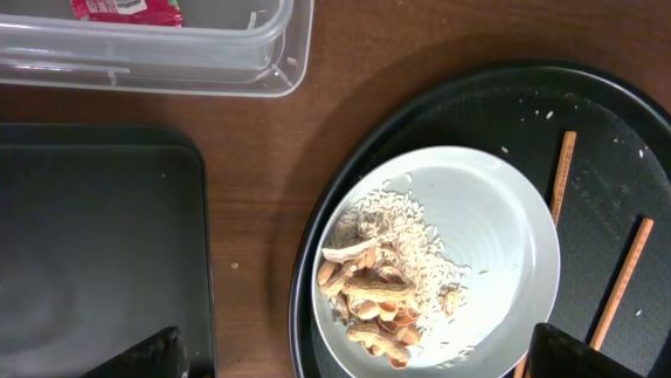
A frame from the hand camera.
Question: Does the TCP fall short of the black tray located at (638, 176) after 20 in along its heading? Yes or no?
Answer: No

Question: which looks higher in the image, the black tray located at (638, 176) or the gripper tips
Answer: The black tray located at (638, 176)

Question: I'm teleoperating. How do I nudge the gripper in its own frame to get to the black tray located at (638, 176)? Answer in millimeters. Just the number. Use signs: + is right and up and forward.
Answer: (233, -40, 226)

